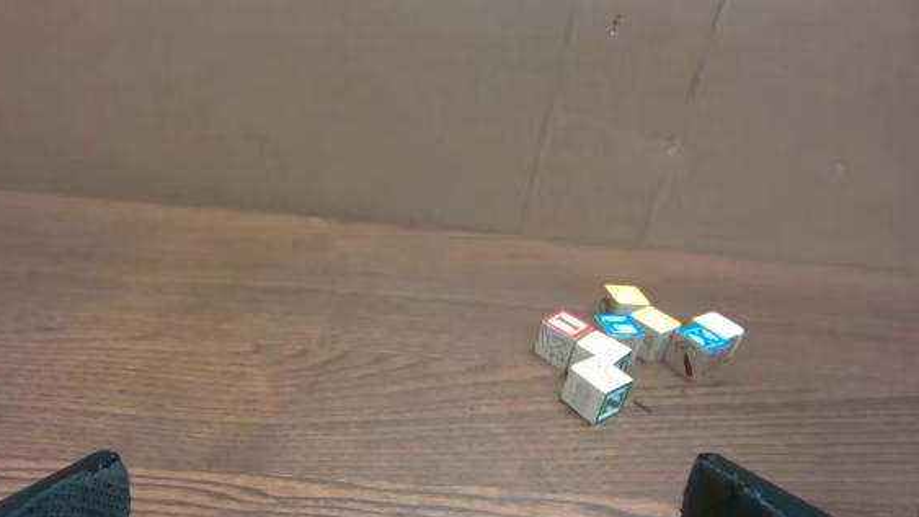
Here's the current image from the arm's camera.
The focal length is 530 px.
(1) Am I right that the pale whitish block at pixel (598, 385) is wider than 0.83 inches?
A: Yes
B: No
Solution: A: Yes
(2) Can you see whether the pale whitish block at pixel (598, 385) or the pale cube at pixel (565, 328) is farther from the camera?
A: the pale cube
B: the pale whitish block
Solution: A: the pale cube
